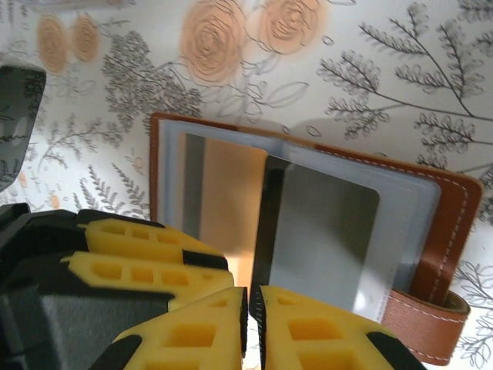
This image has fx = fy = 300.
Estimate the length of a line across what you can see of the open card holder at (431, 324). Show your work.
Physical size ≈ 15.3 cm
Edges: (150, 201), (454, 270)
Apparent size = sqrt((454 - 150)^2 + (270 - 201)^2) = 312 px
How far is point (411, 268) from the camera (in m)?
0.107
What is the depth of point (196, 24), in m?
0.152
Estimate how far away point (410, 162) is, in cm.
11.5
